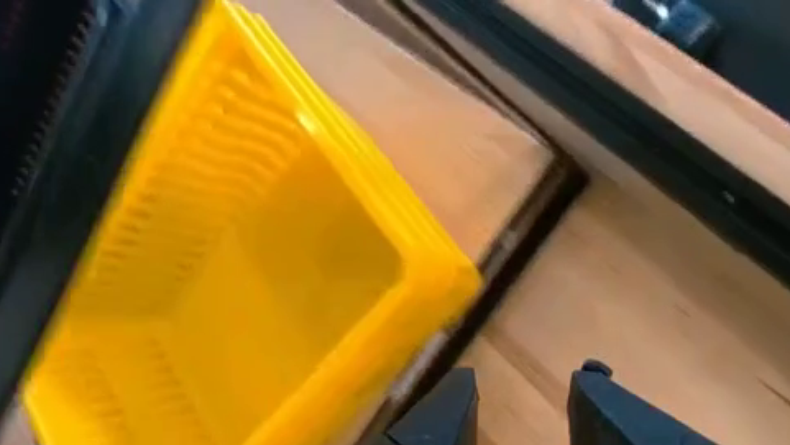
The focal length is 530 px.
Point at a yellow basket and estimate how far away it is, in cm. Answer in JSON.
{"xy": [192, 394], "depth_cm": 23.0}
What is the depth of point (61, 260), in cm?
20.1
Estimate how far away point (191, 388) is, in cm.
23.1
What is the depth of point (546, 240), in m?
0.23
